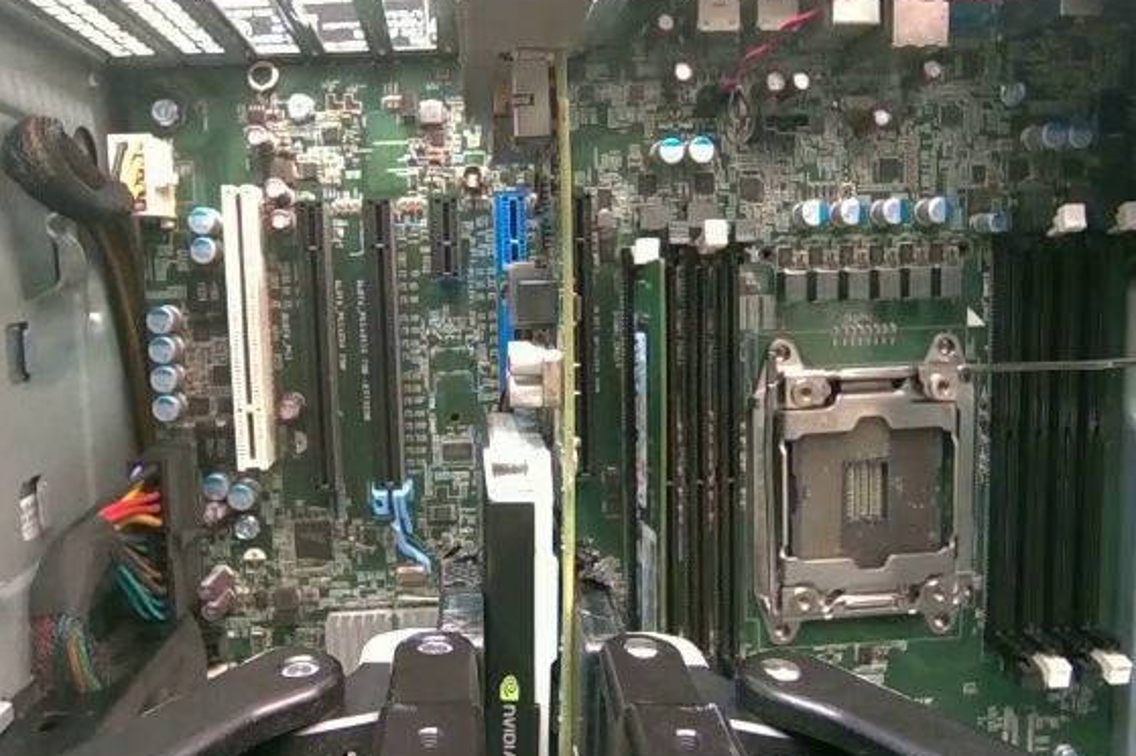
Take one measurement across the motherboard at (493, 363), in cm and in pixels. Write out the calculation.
True size: about 31.7 cm
Opposite edges: (149, 344), (1115, 400)
Size in pixels = sqrt((1115 - 149)^2 + (400 - 344)^2) = 968 px
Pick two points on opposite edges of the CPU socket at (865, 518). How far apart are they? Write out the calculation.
True size: about 8.4 cm
Opposite edges: (860, 367), (869, 615)
Size in pixels = sqrt((869 - 860)^2 + (615 - 367)^2) = 248 px
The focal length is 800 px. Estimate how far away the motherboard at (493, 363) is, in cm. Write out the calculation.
Distance = focal length * true size / size in pixels = 800 * 31.7 / 968 = 26.2 cm
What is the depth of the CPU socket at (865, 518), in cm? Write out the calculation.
Distance = focal length * true size / size in pixels = 800 * 8.4 / 248 = 27.1 cm
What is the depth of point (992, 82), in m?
0.258
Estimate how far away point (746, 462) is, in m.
0.262
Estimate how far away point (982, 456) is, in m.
0.267
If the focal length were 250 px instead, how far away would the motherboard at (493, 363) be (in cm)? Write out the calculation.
Distance = focal length * true size / size in pixels = 250 * 31.7 / 968 = 8.2 cm
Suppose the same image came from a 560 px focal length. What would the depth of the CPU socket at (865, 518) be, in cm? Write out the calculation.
Distance = focal length * true size / size in pixels = 560 * 8.4 / 248 = 19.0 cm
